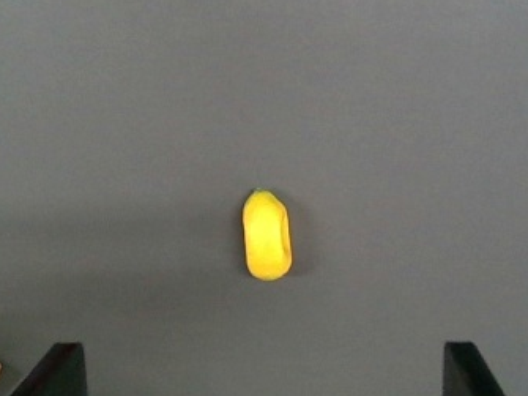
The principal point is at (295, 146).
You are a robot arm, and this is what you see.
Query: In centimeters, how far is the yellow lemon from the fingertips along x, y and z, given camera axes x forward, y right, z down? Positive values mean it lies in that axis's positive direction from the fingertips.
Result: (40.4, -1.7, 2.6)
